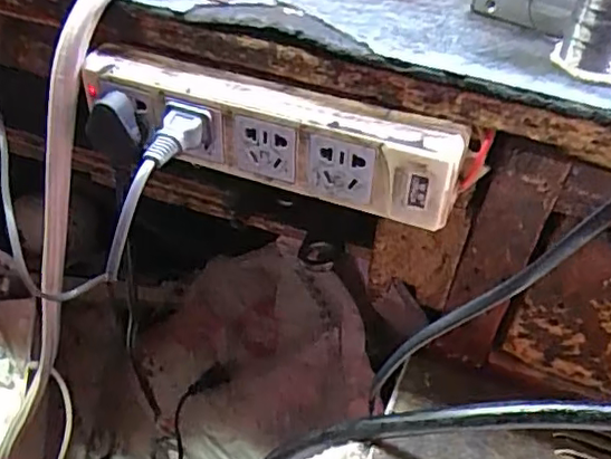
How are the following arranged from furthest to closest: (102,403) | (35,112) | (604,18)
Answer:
(102,403) > (35,112) > (604,18)

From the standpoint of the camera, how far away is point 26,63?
0.418m

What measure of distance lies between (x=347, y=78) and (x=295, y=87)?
0.029 metres

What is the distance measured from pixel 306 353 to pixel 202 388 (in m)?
0.125

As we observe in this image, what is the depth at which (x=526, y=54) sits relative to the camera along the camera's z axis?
33.2 centimetres

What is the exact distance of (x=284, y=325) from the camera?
0.790 m

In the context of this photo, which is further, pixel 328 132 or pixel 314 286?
pixel 314 286

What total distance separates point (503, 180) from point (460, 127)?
4.3cm

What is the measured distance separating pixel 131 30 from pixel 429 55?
0.533 ft

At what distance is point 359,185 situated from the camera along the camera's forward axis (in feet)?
1.109

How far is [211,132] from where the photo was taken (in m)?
0.347

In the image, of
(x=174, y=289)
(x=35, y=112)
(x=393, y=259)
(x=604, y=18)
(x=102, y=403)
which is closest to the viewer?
(x=604, y=18)

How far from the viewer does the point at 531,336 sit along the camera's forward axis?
40.7cm

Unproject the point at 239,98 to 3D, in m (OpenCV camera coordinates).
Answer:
(-0.034, -0.067, 0.341)

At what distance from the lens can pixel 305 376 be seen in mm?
732

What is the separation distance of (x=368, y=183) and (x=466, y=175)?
0.165 ft

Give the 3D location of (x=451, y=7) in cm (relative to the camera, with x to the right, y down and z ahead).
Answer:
(8.3, -12.7, 37.9)

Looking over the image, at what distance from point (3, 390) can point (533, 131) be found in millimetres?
690

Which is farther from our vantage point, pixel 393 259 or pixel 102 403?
pixel 102 403

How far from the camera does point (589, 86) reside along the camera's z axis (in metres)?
0.310

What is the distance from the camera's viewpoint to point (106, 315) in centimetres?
99.2

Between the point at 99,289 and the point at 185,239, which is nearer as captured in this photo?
the point at 99,289

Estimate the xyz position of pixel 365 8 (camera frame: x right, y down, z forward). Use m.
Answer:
(0.033, -0.120, 0.360)
